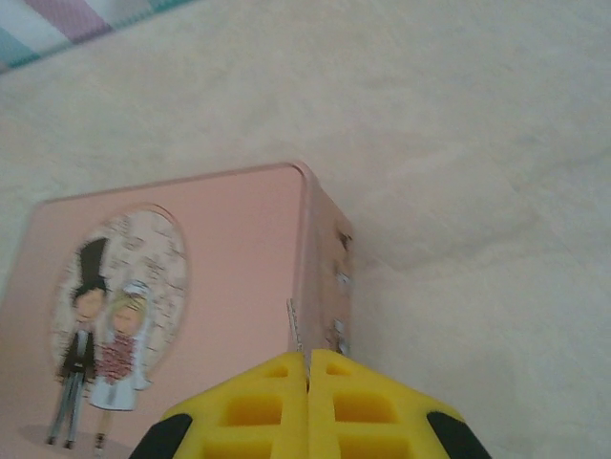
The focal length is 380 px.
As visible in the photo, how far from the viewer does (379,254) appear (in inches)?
10.06

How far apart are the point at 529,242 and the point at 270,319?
0.160 metres

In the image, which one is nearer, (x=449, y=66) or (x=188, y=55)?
(x=449, y=66)

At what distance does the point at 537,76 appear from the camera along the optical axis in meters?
0.251

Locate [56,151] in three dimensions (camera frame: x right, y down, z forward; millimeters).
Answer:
(-310, -101, 472)

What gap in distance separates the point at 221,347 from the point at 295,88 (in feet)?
0.803

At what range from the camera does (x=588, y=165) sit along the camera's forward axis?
221 mm

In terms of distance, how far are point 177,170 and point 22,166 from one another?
0.927 ft

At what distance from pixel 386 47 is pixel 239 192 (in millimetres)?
197

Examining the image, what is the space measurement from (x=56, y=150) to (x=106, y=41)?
0.560ft

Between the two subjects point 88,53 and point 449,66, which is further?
point 88,53

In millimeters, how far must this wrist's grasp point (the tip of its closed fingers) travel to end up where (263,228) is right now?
112

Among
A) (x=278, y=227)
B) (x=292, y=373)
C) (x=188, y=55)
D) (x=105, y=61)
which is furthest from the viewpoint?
(x=105, y=61)

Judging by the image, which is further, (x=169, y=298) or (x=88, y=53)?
(x=88, y=53)

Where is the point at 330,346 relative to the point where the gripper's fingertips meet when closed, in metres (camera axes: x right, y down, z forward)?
(0.015, 0.029, 0.116)

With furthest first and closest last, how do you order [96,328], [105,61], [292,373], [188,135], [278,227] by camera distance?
1. [105,61]
2. [188,135]
3. [96,328]
4. [278,227]
5. [292,373]

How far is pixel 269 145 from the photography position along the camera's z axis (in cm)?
32.9

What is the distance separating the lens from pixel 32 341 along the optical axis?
0.243 meters

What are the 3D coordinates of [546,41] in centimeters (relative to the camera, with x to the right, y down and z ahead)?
(16.9, -13.0, 25.6)

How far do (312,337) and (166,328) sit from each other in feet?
0.261

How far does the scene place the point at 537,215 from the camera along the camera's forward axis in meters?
0.223

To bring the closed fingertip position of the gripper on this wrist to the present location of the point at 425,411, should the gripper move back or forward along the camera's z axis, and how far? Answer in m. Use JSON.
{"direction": "back", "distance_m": 0.029}

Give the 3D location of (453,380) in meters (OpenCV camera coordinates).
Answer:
(0.087, 0.085, 0.213)

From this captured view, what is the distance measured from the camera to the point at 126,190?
253 millimetres

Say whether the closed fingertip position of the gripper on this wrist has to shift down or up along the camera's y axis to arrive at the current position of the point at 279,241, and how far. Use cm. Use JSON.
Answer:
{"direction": "up", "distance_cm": 3.0}

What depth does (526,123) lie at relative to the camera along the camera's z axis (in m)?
0.244

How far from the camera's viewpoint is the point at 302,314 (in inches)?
6.94
